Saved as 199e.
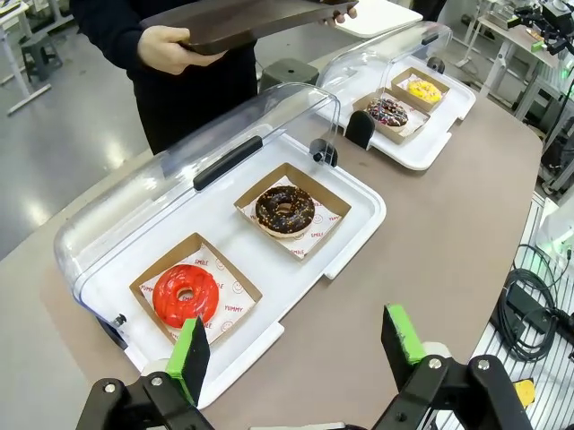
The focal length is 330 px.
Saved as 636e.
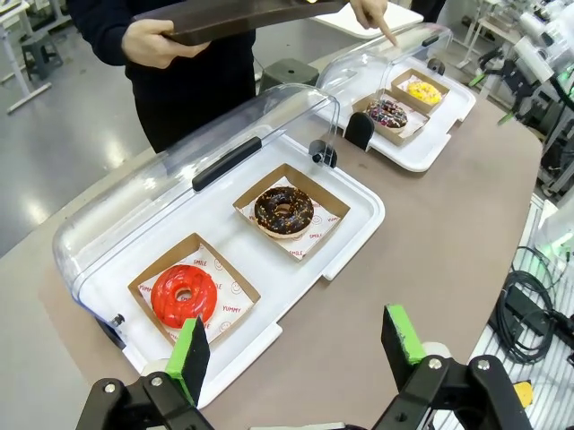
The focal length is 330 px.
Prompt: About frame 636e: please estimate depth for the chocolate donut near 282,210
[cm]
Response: Estimated at 50.3 cm.

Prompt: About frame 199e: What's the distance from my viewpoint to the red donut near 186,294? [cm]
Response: The camera is 42.0 cm from the red donut near 186,294.

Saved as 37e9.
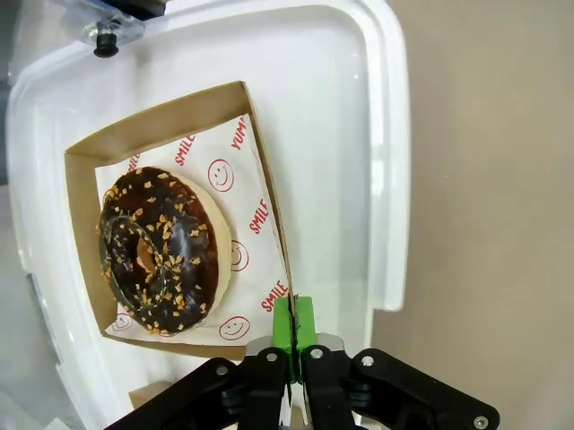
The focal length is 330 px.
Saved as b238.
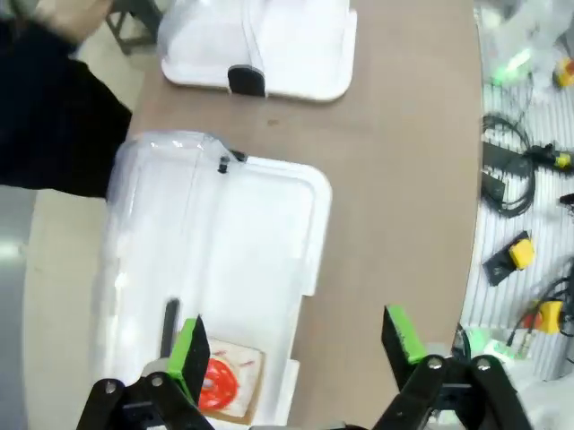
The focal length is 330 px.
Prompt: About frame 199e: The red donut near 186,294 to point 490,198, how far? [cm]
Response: Best guess: 61.5 cm.

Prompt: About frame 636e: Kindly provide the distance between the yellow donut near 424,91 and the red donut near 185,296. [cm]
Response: roughly 72.6 cm

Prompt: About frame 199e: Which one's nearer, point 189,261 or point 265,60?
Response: That's point 189,261.

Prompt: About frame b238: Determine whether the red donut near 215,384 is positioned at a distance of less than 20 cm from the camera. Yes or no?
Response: No

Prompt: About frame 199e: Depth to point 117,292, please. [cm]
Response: The depth is 43.1 cm.

